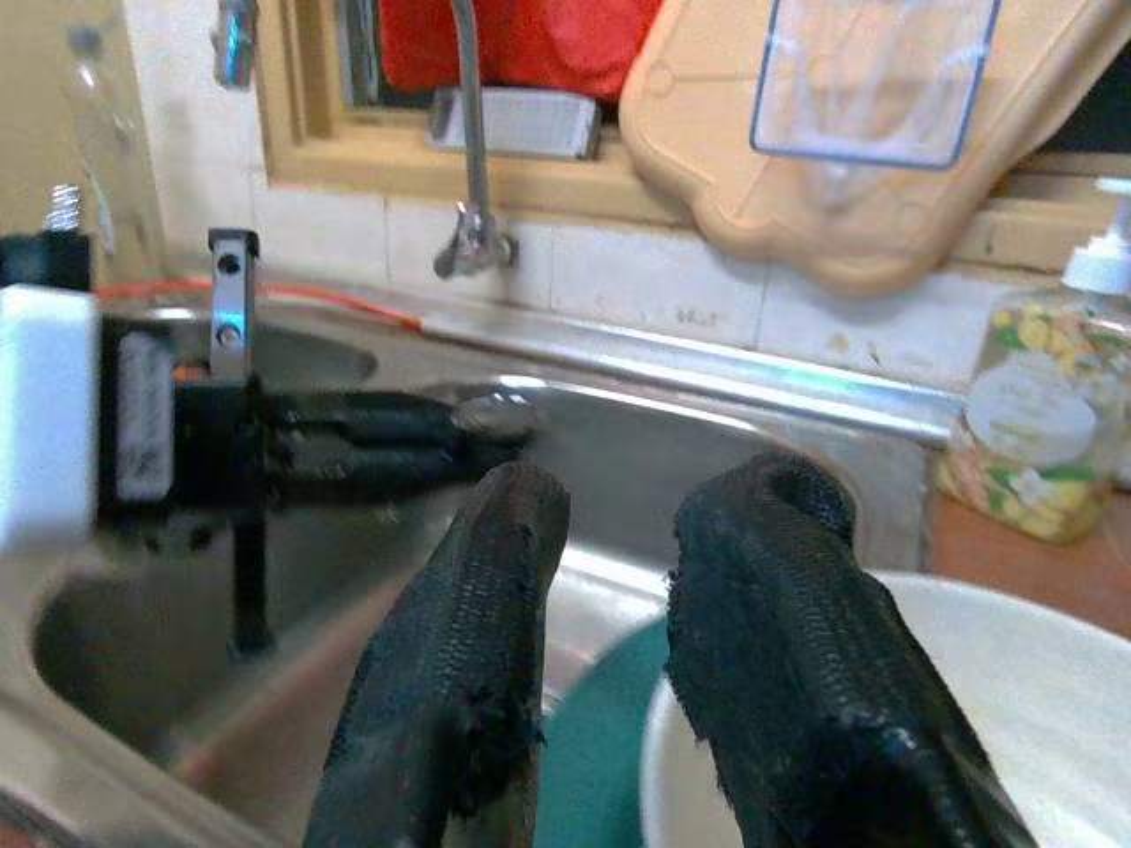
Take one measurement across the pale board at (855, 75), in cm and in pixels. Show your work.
Actual size ≈ 12.3 cm
Edge pixels: (761, 67), (978, 86)
Size in pixels = sqrt((978 - 761)^2 + (86 - 67)^2) = 218 px
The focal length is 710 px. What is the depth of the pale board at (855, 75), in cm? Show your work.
Distance from the camera = focal length * actual size / size in pixels = 710 * 12.3 / 218 = 40.1 cm
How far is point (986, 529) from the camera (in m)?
0.385
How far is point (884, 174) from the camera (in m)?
0.453
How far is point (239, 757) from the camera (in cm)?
41.0
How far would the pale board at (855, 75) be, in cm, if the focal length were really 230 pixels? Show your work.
Distance from the camera = focal length * actual size / size in pixels = 230 * 12.3 / 218 = 13.0 cm
